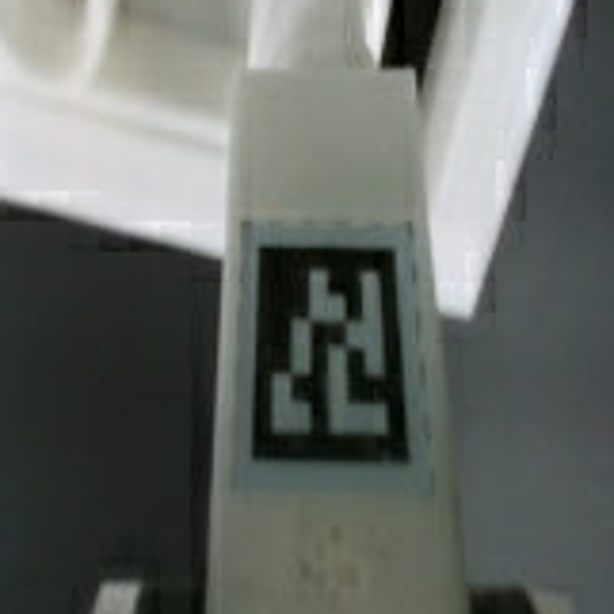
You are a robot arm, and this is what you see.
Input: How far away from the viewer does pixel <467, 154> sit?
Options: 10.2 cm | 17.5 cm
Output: 17.5 cm
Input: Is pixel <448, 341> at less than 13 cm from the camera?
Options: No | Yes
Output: No
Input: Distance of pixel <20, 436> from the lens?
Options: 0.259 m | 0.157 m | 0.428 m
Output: 0.259 m
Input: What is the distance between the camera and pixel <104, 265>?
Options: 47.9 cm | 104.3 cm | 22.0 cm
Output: 22.0 cm
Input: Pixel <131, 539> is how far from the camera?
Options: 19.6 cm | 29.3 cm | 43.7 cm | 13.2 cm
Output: 29.3 cm
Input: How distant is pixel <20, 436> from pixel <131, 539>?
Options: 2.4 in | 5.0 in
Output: 2.4 in
